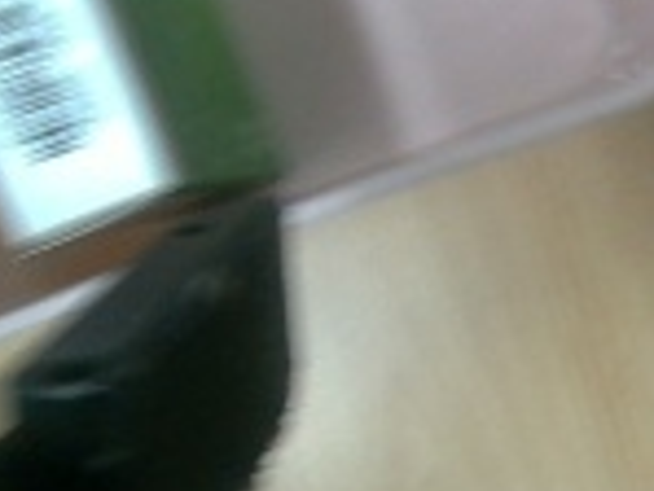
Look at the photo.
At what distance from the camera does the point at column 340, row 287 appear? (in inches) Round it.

Approximately 10in.

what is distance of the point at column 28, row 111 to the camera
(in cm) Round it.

Approximately 18cm.

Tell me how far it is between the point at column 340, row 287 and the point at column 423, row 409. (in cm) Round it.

Approximately 4cm.

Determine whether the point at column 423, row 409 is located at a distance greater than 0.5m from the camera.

No.

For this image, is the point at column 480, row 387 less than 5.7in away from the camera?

No.

